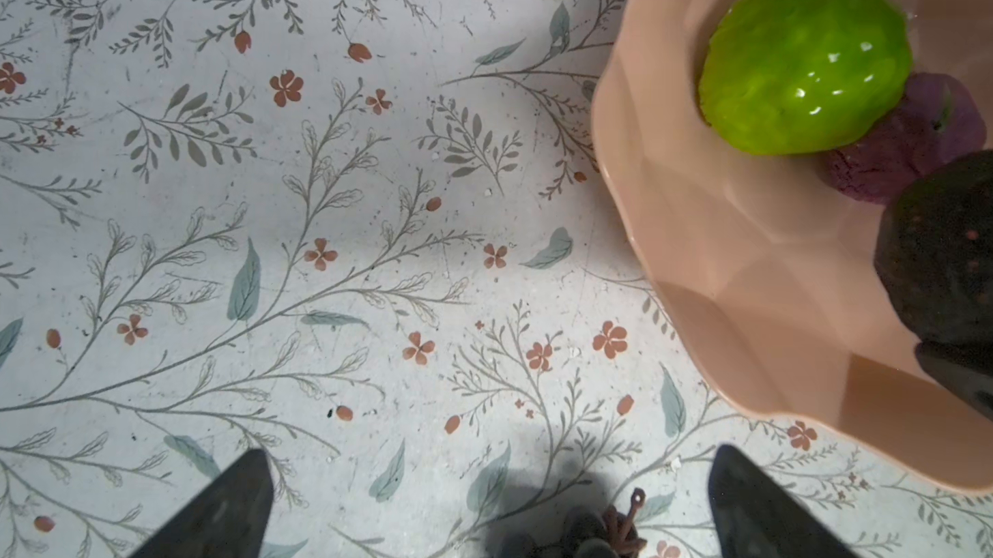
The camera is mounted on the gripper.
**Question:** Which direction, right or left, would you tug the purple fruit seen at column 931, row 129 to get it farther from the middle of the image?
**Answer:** right

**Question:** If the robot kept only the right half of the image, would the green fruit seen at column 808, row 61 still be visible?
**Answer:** yes

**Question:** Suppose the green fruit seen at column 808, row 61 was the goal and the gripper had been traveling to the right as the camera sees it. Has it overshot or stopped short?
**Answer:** stopped short

